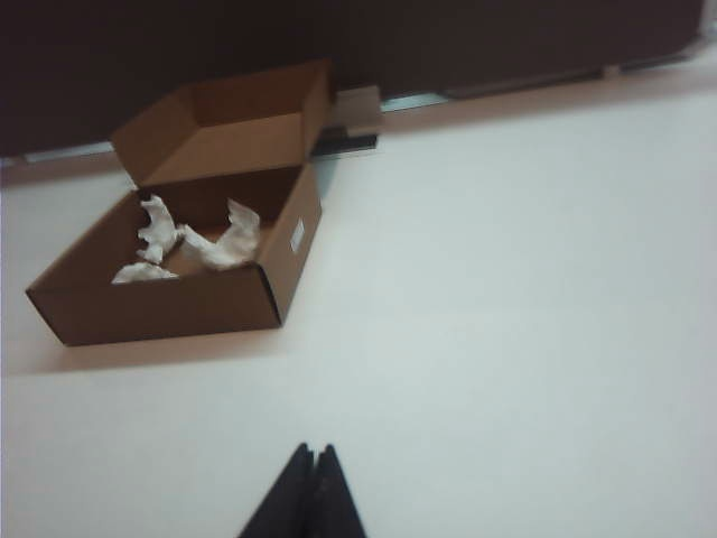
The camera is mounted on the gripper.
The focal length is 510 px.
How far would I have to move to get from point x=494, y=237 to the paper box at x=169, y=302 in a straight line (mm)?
270 mm

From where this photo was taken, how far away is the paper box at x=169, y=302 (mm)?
387 mm

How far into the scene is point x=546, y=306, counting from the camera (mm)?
358 mm

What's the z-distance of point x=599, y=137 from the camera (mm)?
546 mm

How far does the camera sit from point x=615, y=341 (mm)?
321 mm

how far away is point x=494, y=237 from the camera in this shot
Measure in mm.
440 mm

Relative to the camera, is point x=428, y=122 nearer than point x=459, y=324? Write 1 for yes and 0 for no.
0

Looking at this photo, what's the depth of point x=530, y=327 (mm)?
345 mm

